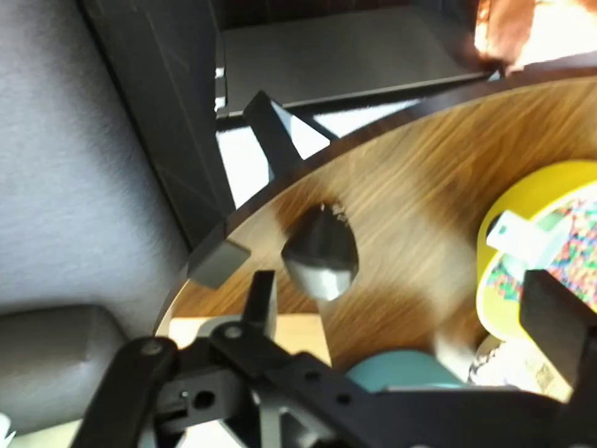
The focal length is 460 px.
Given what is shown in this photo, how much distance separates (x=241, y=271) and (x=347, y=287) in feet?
0.303

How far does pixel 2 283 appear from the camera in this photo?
114.6 cm

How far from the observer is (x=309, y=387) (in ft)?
0.286

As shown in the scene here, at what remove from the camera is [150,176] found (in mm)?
1187

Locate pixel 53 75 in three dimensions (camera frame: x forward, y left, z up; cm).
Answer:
(87.4, 45.7, 27.7)

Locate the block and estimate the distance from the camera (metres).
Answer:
(523,238), 0.336 metres

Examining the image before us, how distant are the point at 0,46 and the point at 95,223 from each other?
0.409 meters

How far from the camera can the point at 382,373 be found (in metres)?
0.434

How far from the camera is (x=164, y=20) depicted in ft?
3.529

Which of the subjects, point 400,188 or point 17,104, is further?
point 17,104

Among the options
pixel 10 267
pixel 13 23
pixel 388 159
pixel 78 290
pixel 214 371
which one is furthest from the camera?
pixel 78 290

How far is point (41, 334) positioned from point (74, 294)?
0.126 m

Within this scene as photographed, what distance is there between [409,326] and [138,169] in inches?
33.62

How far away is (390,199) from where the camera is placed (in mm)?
344

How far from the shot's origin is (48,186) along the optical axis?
3.263 ft

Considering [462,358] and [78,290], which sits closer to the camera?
[462,358]

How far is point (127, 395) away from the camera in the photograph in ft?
0.303

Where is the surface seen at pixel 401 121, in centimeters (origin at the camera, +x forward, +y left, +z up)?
(30.6, -7.0, 6.9)
